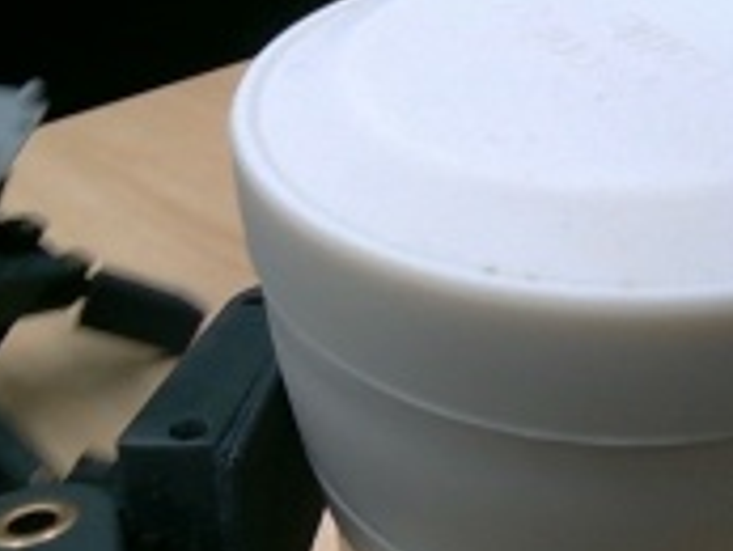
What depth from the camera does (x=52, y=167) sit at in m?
0.43

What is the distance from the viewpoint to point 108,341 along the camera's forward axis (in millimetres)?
317

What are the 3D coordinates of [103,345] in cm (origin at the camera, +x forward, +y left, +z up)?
(31.6, 8.4, -2.3)

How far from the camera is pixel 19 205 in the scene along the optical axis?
40.4 cm

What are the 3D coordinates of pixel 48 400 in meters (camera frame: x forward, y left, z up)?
(0.295, 0.094, -0.038)

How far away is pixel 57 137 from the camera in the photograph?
0.46m

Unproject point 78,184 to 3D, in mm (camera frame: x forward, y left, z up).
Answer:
(419, 122, 39)

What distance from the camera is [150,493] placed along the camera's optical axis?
0.238 ft

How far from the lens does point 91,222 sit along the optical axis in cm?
38.7

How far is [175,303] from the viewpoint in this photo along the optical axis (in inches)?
11.78

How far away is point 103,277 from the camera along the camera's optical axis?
29.3 centimetres

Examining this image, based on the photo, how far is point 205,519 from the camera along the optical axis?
0.07m
